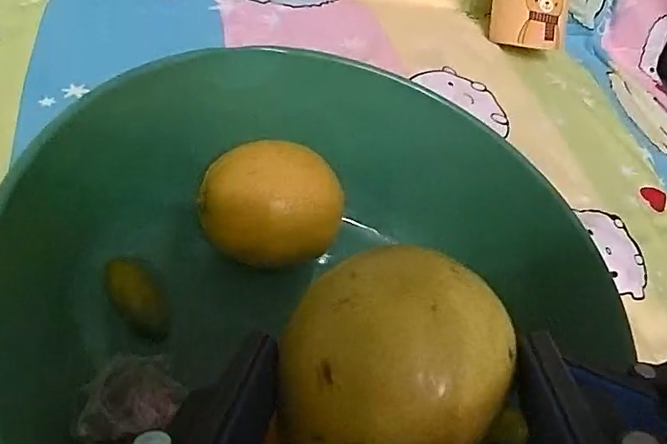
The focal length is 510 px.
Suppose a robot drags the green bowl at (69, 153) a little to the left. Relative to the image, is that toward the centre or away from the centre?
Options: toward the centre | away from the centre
away from the centre
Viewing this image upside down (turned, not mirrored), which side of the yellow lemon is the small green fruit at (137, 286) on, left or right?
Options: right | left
right
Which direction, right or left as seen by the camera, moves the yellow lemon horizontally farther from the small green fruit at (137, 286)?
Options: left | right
right
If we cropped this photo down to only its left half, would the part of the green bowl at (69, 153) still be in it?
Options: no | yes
yes
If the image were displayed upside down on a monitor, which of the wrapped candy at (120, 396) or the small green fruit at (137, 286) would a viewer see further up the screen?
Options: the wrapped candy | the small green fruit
the wrapped candy
